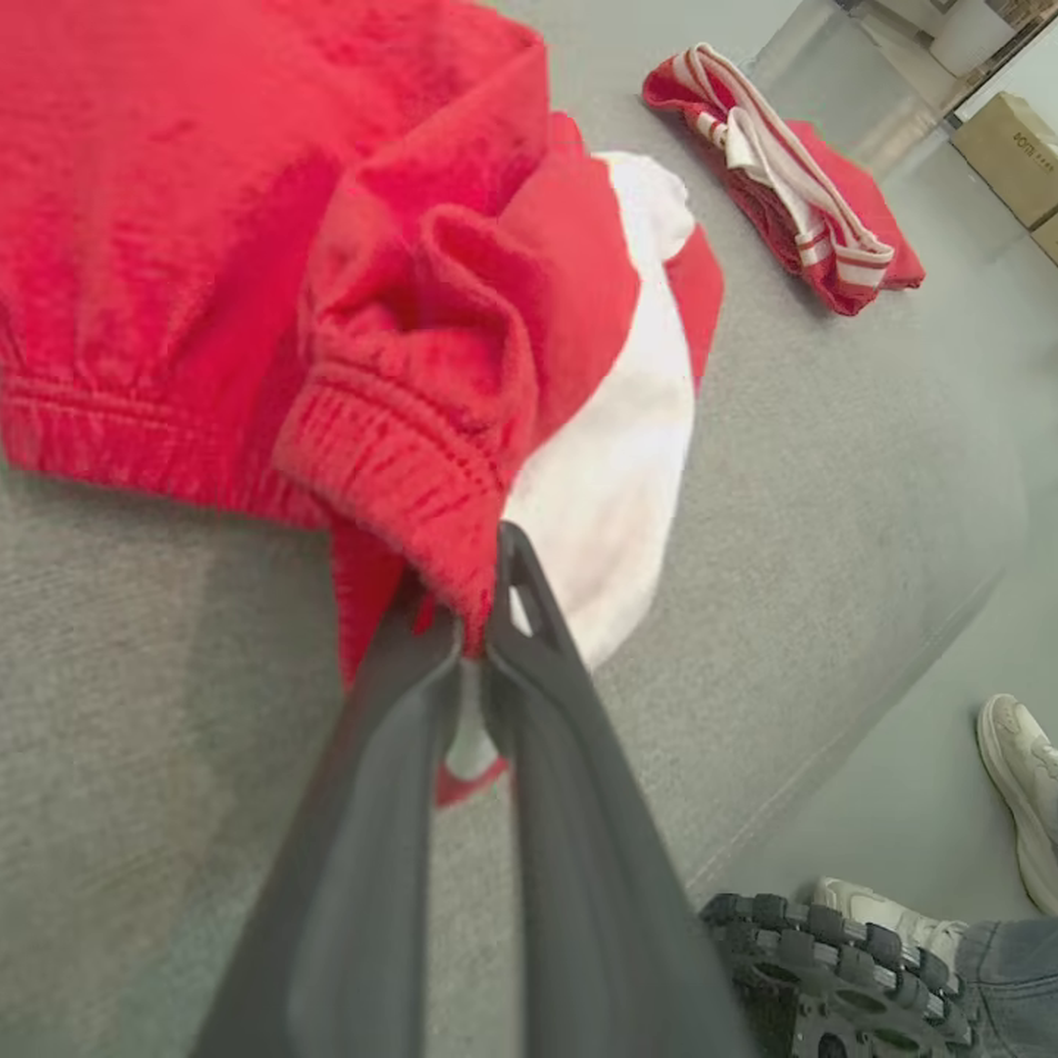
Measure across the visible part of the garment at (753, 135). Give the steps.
Actual size ≈ 16.4 cm
Opposite edges: (683, 52), (884, 288)
Size in pixels = √((884 - 683)² + (288 - 52)²) = 310 px
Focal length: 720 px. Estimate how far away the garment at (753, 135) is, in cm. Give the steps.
Distance = focal length · actual size / size in pixels = 720 · 16.4 / 310 = 38.1 cm
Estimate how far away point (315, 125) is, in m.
0.182
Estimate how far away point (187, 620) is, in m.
0.146
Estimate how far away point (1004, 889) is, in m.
0.787
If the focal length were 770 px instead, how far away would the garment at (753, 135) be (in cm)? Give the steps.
Distance = focal length · actual size / size in pixels = 770 · 16.4 / 310 = 40.7 cm
